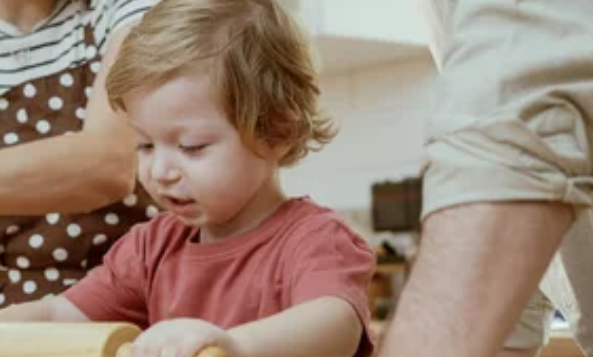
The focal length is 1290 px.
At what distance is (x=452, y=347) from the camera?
72 cm

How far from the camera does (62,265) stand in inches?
57.3

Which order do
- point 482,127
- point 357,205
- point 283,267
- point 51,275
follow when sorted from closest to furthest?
1. point 482,127
2. point 283,267
3. point 51,275
4. point 357,205

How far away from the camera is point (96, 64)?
151 cm

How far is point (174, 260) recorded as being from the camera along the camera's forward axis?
124cm

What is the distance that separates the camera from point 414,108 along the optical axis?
139 inches

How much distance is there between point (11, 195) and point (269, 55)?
1.02 ft

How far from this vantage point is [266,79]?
3.85 ft

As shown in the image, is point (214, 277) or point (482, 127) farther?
point (214, 277)

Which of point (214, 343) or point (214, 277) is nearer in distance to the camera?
point (214, 343)

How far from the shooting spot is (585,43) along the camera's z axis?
2.50ft

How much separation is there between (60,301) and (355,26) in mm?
2049

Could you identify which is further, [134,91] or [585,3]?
[134,91]

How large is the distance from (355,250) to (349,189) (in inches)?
103

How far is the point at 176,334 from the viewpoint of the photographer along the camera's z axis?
2.51 ft

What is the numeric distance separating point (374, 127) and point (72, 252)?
224 centimetres

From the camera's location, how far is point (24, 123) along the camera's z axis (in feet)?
4.94

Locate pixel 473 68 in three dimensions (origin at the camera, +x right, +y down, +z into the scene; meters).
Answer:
(0.10, -0.06, 0.77)

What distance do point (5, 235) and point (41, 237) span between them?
49mm

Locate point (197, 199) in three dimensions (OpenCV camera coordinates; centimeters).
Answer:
(-9, 2, 115)

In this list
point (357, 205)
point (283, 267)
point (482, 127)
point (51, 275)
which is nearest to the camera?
point (482, 127)

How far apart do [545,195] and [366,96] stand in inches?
116

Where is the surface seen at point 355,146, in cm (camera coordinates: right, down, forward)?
(17, -9, 368)
